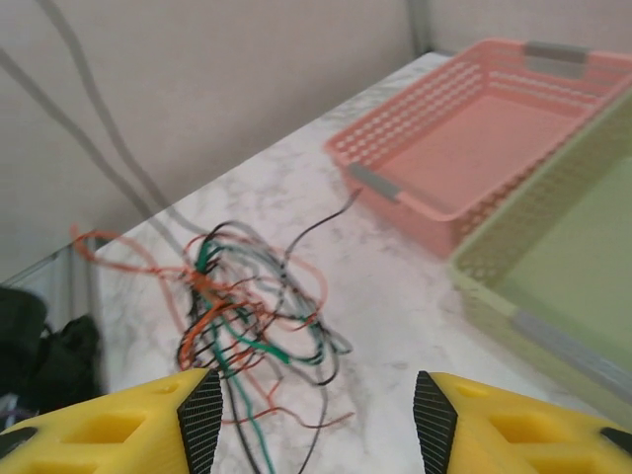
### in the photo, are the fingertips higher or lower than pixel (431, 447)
higher

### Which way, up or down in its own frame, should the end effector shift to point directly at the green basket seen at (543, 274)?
down

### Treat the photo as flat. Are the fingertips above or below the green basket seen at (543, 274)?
below

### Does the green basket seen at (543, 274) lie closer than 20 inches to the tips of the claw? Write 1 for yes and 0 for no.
1

